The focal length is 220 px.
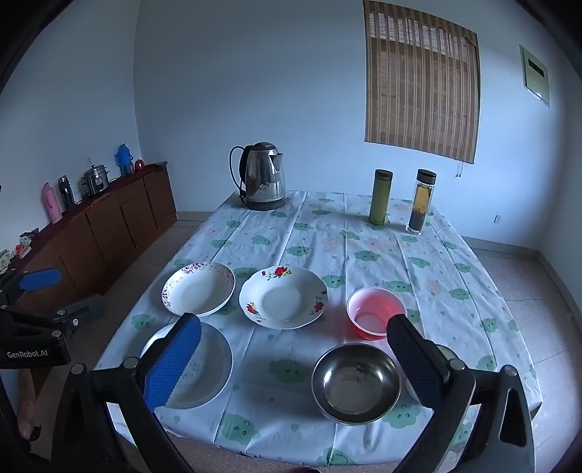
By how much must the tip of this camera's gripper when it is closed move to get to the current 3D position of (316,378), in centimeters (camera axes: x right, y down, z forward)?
(3.0, 13.8, 14.2)

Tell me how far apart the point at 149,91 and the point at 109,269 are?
2002mm

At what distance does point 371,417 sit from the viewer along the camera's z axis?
0.215 metres

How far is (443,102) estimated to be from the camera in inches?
53.24

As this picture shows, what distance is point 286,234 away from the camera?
2.227 feet

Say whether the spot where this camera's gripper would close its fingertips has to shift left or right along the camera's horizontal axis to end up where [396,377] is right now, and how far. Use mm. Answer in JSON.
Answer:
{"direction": "right", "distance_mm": 143}

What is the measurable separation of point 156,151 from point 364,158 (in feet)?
7.598

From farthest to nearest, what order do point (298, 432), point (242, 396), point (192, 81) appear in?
point (192, 81), point (242, 396), point (298, 432)

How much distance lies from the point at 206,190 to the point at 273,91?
129.3 centimetres

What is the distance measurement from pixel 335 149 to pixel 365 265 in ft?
5.310

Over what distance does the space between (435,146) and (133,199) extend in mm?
2959

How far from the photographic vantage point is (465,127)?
140.6 cm

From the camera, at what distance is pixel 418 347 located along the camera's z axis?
0.255ft

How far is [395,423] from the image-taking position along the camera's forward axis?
237mm

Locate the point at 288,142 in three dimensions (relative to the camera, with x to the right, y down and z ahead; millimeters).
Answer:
(-41, -998, 1889)

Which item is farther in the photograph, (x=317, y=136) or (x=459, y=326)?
(x=317, y=136)

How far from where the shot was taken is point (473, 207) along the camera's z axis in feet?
5.928

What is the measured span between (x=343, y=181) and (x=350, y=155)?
0.264m

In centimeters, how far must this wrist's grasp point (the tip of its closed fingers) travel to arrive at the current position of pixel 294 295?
34.8

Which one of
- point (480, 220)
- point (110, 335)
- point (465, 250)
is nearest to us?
point (465, 250)

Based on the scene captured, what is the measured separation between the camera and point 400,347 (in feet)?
0.300

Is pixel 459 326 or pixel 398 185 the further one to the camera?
pixel 398 185

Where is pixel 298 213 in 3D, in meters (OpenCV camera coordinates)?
(0.018, -0.133, 0.802)

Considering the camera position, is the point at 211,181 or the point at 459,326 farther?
the point at 211,181

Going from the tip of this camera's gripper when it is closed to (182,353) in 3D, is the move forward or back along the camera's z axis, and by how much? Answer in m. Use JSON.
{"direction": "back", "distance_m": 0.040}

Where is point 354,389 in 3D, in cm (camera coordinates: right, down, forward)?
(8.9, 20.0, 27.1)

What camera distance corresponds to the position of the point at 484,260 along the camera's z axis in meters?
1.802
